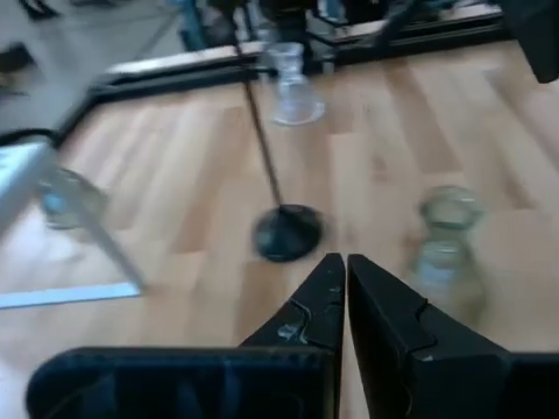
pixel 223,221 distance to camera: 403 millimeters
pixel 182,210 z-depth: 433 millimeters
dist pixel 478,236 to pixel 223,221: 248 millimeters
